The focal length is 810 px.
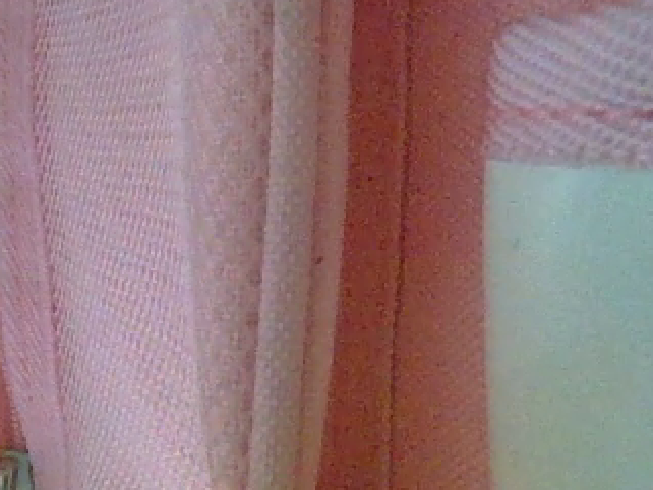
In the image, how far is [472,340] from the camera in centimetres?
7.9

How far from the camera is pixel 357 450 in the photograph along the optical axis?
0.087 metres

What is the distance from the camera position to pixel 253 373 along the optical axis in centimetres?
7.5

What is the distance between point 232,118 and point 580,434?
0.133 ft

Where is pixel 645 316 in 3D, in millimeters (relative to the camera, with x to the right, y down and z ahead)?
(24, 5, 64)

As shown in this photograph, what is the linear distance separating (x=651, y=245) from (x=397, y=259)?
0.027m

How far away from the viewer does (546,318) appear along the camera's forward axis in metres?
0.069

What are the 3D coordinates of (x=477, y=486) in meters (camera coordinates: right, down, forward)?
(0.015, 0.024, 0.080)

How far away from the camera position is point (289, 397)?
0.075m

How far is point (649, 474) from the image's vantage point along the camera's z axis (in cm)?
6.4

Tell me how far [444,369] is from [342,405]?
0.012 metres

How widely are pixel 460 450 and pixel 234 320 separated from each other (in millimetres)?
26

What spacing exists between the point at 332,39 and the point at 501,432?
0.039 metres

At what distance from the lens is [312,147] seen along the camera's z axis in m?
0.073

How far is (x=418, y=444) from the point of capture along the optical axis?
84 millimetres

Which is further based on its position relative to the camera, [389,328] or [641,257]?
[389,328]

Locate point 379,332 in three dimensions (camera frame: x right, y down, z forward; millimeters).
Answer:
(5, 9, 85)

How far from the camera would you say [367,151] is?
84 mm
